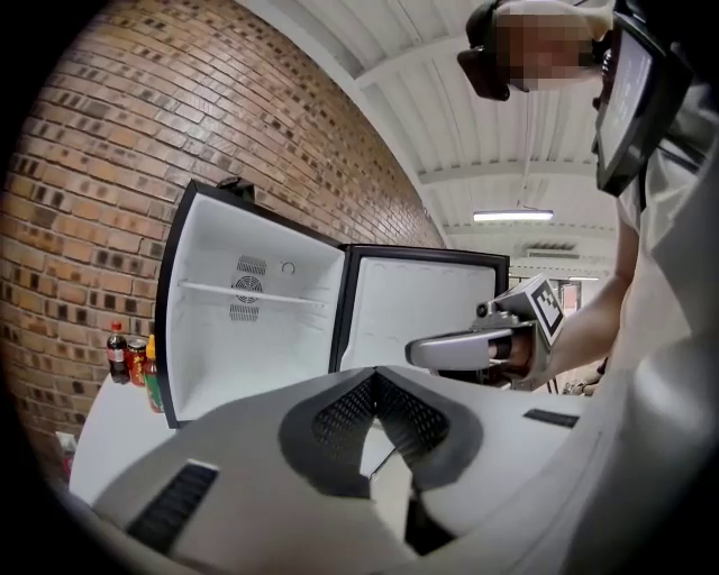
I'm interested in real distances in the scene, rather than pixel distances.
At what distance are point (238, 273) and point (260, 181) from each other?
43.8 cm

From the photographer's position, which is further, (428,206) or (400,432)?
(428,206)

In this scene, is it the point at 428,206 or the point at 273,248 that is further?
the point at 428,206

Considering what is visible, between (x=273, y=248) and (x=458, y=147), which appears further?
(x=458, y=147)

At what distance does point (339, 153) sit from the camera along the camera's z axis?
91.8 centimetres

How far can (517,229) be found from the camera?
7.818ft

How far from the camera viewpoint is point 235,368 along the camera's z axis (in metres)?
0.425

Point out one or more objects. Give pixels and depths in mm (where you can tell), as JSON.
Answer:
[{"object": "fridge", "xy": [253, 327], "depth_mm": 487}, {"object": "table", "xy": [101, 439]}, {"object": "door", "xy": [422, 302], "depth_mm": 378}]

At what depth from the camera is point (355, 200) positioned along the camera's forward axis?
1077mm

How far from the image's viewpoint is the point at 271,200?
633mm

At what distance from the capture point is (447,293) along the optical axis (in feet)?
1.185

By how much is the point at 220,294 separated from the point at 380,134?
5.979ft

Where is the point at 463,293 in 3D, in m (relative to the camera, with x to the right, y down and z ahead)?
(0.213, 0.015, 0.349)

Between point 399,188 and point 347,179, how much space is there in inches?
31.99

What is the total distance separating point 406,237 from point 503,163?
5.179ft

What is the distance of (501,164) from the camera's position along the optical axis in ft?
4.748

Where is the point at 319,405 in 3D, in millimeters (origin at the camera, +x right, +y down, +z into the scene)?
(-20, 49, 60)

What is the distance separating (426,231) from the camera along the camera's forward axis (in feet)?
7.384
